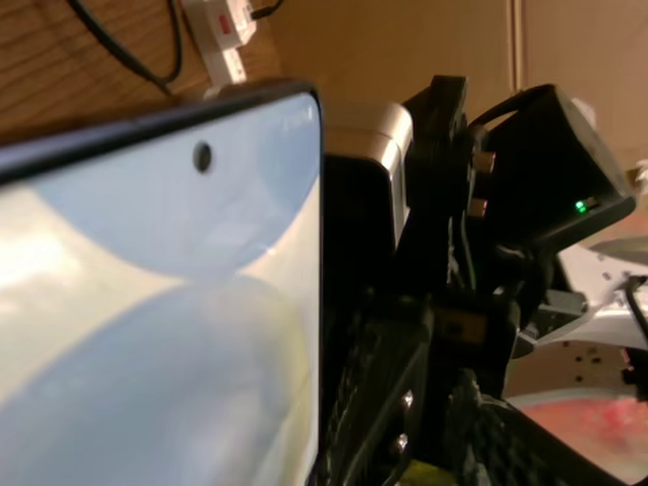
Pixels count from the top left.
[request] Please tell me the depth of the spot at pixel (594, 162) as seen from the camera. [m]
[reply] 0.168
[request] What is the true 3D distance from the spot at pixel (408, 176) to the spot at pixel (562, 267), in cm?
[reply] 19.9
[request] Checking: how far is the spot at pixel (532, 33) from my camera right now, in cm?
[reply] 80.0
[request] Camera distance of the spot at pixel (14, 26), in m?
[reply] 0.227
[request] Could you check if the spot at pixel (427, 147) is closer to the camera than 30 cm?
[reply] Yes.
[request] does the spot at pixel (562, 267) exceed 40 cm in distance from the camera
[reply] No.
